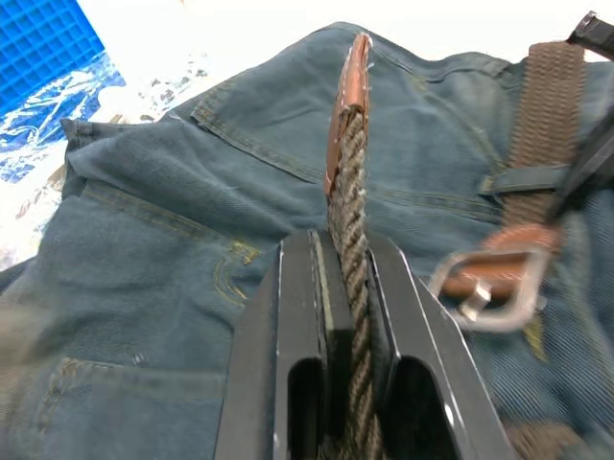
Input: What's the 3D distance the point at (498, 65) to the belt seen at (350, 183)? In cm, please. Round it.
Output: 27
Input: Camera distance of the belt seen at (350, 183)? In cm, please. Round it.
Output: 8
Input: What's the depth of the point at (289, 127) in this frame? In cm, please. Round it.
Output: 27
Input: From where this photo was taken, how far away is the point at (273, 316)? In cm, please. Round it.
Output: 6
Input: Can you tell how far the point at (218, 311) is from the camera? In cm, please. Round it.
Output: 20
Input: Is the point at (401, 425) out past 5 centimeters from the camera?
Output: yes
